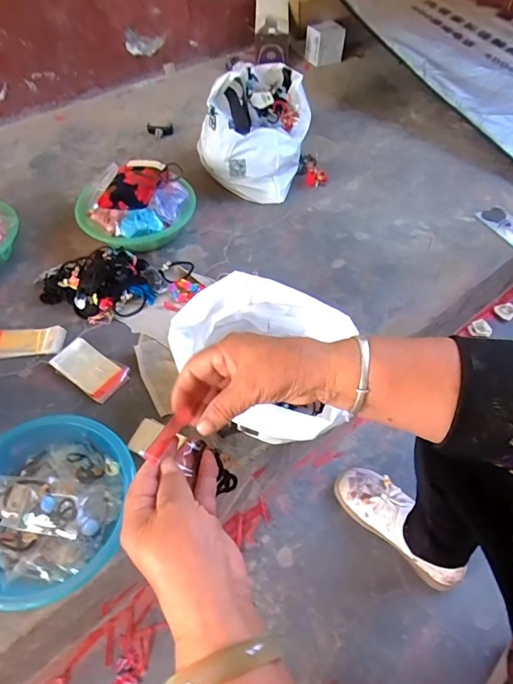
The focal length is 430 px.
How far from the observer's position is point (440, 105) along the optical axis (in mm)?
1245

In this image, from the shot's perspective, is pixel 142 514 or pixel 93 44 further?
pixel 93 44

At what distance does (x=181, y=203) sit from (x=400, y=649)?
2.855 feet

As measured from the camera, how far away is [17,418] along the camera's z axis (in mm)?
687

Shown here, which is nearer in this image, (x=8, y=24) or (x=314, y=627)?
(x=314, y=627)

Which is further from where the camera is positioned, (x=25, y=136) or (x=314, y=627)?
(x=25, y=136)

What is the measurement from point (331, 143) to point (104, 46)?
0.763 meters

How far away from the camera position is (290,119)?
1.052 metres

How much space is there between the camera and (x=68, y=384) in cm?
70.6

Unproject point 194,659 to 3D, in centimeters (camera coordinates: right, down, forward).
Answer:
(-3.3, 17.1, 23.1)

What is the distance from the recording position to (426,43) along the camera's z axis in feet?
4.049

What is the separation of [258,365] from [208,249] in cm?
65.4

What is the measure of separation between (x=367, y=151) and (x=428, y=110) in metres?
0.282

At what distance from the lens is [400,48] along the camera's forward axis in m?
1.263

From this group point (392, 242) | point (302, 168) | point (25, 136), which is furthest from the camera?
point (25, 136)

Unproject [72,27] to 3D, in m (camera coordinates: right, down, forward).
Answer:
(-0.526, -0.897, 1.222)

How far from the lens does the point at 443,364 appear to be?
32.5cm

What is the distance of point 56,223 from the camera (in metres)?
0.957

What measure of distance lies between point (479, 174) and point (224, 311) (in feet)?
2.734

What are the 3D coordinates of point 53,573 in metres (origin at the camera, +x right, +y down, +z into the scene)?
(-0.246, 0.280, 0.520)

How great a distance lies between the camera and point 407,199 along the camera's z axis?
1.034 metres

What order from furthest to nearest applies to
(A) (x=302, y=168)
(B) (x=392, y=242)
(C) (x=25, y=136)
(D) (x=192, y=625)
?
(C) (x=25, y=136)
(A) (x=302, y=168)
(B) (x=392, y=242)
(D) (x=192, y=625)

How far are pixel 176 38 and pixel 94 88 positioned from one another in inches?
13.16
